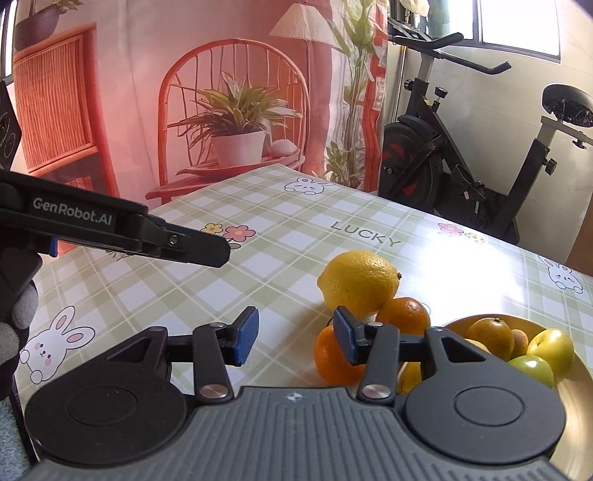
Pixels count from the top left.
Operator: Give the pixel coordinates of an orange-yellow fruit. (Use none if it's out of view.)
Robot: <490, 333>
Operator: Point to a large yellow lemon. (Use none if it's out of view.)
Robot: <359, 282>
